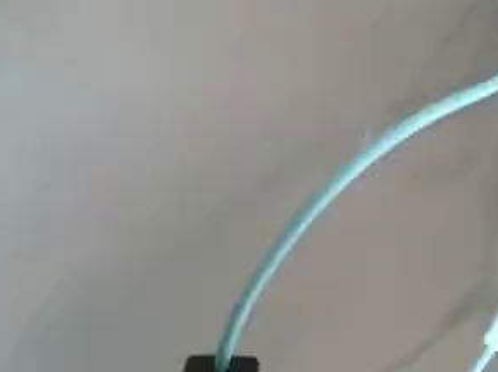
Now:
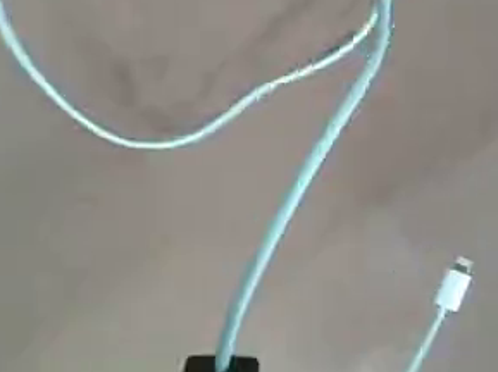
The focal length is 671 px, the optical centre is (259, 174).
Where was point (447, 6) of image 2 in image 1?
out of view
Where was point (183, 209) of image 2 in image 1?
out of view
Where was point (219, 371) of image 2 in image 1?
on the gripper
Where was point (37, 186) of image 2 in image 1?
out of view
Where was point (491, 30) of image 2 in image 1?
out of view
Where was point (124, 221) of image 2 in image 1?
out of view
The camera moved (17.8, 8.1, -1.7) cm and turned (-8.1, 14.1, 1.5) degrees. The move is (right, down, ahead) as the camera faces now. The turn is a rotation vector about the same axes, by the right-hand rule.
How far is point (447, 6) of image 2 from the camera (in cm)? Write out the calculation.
Match in image 1: out of view, so can't triangulate
Depth by eye ≈ 37.5 cm
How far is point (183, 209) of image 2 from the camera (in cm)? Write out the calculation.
Match in image 1: out of view, so can't triangulate
Depth by eye ≈ 42.3 cm
